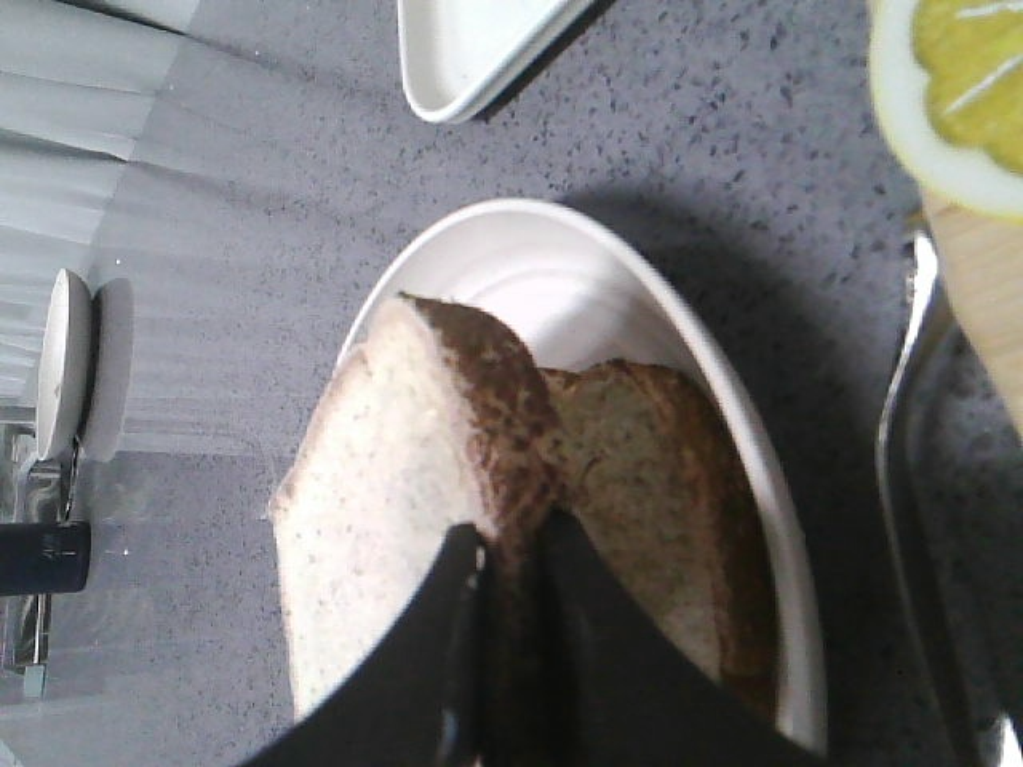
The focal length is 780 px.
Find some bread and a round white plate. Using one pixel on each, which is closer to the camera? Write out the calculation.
Bread: at (659, 491), depth ≈ 14.7 cm
Round white plate: at (69, 318), depth ≈ 84.1 cm
Compare the depths: 14.7 < 84.1
Closer to the camera: bread
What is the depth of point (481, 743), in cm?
8.5
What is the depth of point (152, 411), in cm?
60.9
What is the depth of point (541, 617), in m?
0.100
